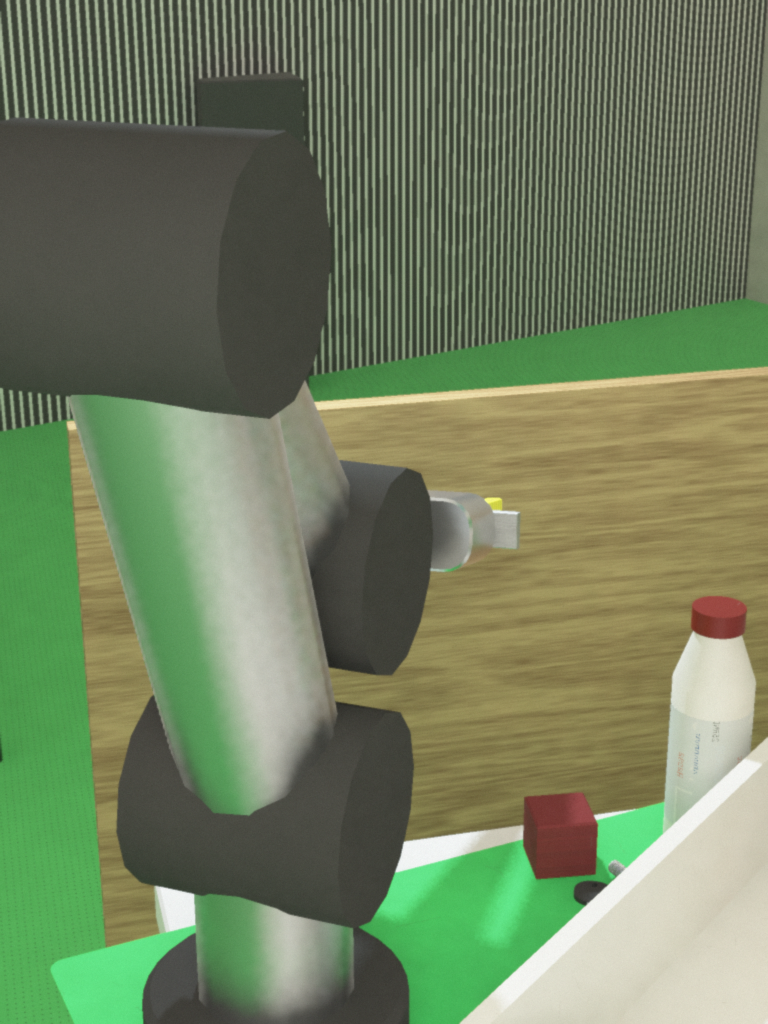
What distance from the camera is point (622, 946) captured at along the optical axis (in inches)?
31.81

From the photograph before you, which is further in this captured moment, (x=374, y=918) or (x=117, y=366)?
(x=374, y=918)

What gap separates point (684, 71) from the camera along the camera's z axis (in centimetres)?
449.8

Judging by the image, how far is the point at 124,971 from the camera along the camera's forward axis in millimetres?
867

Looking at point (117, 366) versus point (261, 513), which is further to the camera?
point (261, 513)

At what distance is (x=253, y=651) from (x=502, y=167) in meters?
3.742

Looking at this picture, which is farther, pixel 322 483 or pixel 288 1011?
pixel 288 1011

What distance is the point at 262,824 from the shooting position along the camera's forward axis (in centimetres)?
71.4

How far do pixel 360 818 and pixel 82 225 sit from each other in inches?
11.89

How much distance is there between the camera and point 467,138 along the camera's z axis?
4183 mm

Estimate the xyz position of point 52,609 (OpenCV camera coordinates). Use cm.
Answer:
(-55.9, 16.4, 283.3)

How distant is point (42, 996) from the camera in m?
1.856

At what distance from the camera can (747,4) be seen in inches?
179.06

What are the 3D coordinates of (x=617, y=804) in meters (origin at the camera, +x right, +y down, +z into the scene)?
(0.201, 0.252, 1.448)

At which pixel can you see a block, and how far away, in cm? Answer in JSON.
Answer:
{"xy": [560, 835], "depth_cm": 93.5}

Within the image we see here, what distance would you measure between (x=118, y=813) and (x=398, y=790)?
5.03 inches

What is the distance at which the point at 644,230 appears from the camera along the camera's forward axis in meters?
4.589

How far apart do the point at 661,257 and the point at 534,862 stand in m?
3.878
